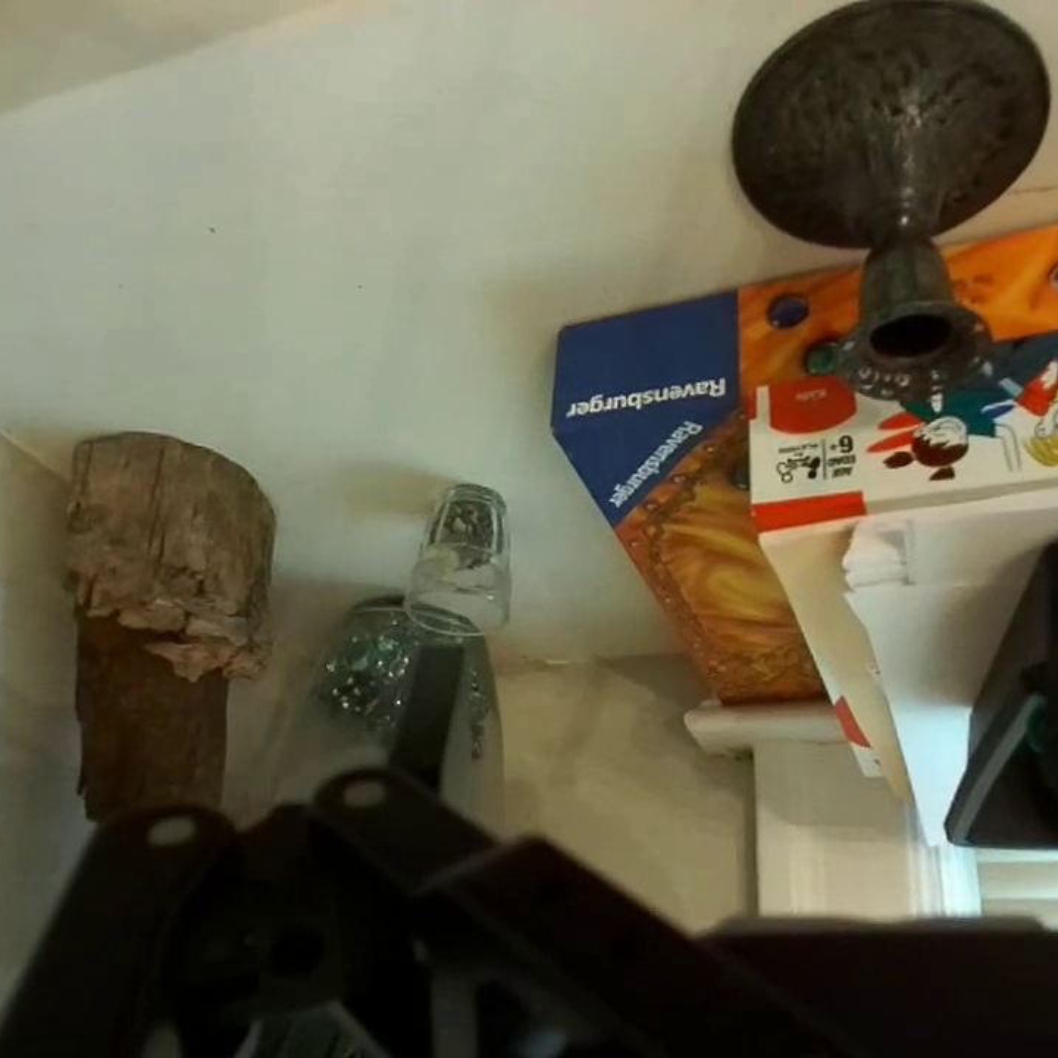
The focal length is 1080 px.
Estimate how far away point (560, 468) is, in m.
0.505
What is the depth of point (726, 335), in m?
0.385
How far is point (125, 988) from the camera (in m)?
0.087
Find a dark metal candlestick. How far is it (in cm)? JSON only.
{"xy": [897, 105], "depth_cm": 30.9}
